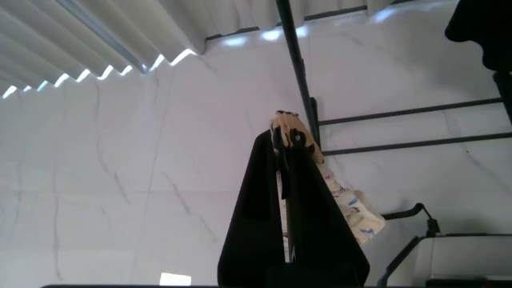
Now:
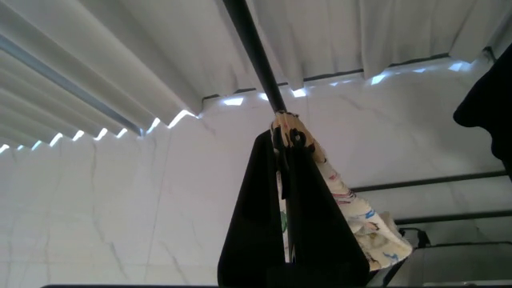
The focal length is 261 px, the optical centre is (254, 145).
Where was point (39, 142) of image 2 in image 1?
[45, 82]
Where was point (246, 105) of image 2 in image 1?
[248, 45]
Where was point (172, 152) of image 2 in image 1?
[174, 90]
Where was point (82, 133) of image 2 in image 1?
[87, 72]
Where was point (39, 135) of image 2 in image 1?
[45, 75]
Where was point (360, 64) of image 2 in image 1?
[364, 1]
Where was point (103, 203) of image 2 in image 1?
[107, 138]
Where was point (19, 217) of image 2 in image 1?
[27, 152]
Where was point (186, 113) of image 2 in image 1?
[190, 52]
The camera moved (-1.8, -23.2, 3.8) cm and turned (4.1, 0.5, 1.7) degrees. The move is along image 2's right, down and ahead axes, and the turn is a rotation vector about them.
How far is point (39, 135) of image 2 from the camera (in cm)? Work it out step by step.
Same point in image 1: (45, 75)
Lens distortion: small
Corrected for the turn = (45, 75) rotated by (-4.1, -0.5, -1.7) degrees = (43, 100)
Shift in y = 100 - 135 = -35 px
Pixels from centre = 100 - 145 = -45 px
Depth = (focal length * move down - pixels from centre * move ahead) / shift = (261 * (-23.2) - (-45) * 3.8) / (-35) = (-6055.2 - (-171)) / (-35) = -5884.2 / (-35) = 168.1 cm
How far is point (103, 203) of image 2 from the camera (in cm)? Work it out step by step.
Same point in image 1: (107, 138)
Lens distortion: small
Corrected for the turn = (107, 138) rotated by (-4.1, -0.5, -1.7) degrees = (104, 161)
Shift in y = 161 - 203 = -42 px
Pixels from centre = 161 - 145 = 16 px
Depth = (focal length * move down - pixels from centre * move ahead) / shift = (261 * (-23.2) - 16 * 3.8) / (-42) = (-6055.2 - 60.8) / (-42) = -6116 / (-42) = 145.6 cm
